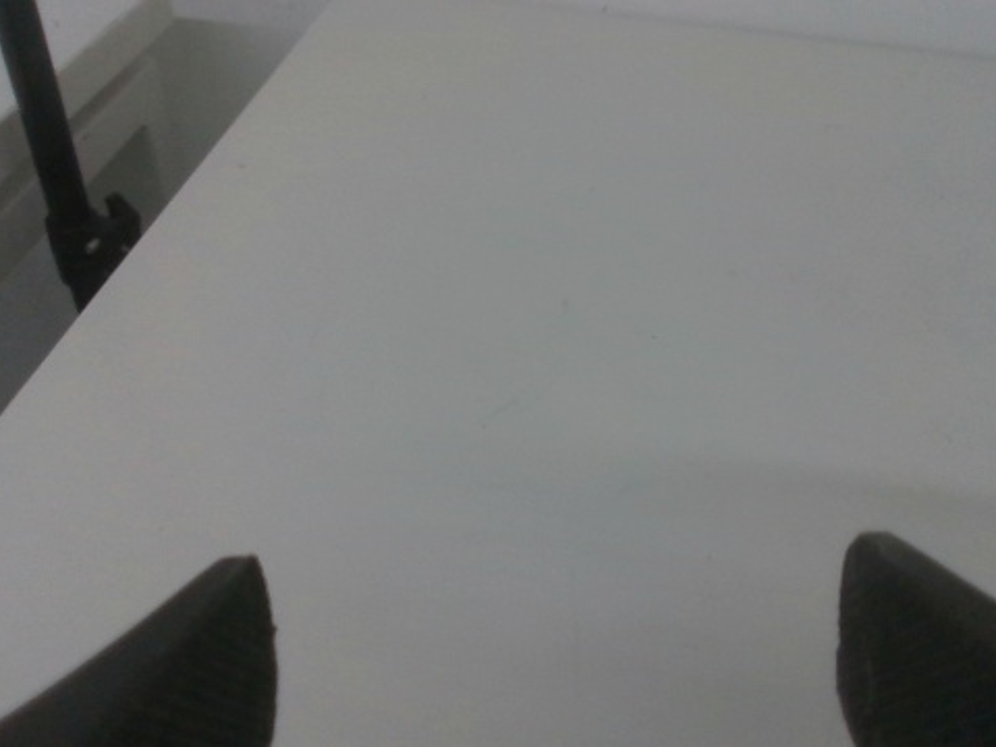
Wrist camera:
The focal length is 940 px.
**Question:** sideways + vertical offset from gripper axis to the black stand pole near [50, 158]
**Answer:** left by 0.226 meters and up by 0.009 meters

**Question:** Depth to the black stand pole near [50, 158], please.
**Answer:** 0.435 meters

